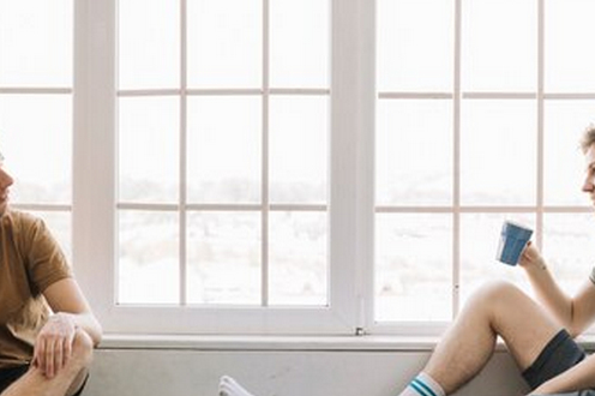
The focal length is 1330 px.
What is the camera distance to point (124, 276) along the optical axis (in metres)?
4.24

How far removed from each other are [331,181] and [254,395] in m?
0.70

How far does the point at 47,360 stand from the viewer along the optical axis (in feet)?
11.6

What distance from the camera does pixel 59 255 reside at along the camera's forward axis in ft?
12.7

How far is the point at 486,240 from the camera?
14.0ft

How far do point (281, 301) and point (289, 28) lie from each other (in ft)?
2.85

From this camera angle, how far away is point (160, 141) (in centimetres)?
422

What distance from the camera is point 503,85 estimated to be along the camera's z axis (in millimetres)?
4234

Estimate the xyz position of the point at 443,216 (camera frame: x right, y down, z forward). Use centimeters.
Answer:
(46, 6, 424)

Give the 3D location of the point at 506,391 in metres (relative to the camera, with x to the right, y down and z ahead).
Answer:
(0.64, 0.59, 4.06)

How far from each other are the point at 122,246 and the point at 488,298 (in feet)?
3.82

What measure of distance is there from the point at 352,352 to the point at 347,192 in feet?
1.64

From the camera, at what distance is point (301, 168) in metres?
4.22

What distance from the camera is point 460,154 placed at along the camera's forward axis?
13.9ft

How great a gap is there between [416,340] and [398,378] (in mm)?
136

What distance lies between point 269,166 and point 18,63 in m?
0.87

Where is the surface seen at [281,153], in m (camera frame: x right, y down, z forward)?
(-0.05, -0.14, 4.22)

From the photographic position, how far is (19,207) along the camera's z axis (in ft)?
13.9
